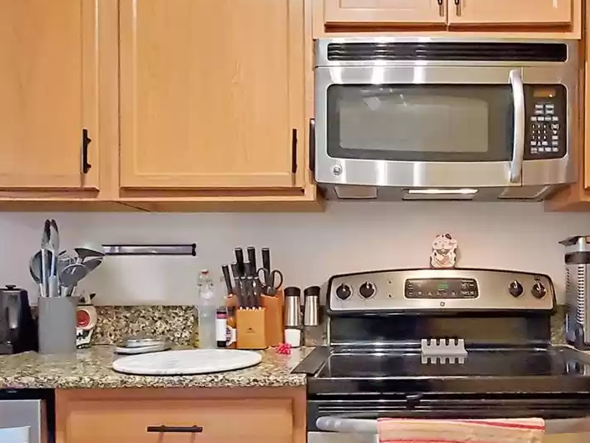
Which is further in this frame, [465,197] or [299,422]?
[465,197]

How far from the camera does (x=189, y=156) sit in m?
1.92

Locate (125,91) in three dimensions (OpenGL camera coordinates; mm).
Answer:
(-447, 349, -1959)

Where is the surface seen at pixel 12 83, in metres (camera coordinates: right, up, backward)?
(-0.75, 0.37, -2.02)

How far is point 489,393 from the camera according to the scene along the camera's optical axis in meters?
1.45

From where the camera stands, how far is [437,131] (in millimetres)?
1779

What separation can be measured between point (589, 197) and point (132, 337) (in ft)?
4.88

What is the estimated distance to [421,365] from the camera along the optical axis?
1.70 meters

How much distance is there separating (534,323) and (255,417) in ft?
3.05

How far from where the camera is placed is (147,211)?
2264mm

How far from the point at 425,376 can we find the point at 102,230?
1281 mm

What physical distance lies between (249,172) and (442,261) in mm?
680

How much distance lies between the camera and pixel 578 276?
1835 mm

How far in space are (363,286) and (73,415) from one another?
0.86 metres

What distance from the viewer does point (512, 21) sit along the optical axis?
1.76 m

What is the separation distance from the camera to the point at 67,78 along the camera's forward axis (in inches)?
78.6

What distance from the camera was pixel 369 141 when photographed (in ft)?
5.93

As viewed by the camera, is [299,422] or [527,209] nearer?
[299,422]

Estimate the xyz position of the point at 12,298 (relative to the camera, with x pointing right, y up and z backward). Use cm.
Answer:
(-80, -23, -209)

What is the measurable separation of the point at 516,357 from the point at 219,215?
3.50ft
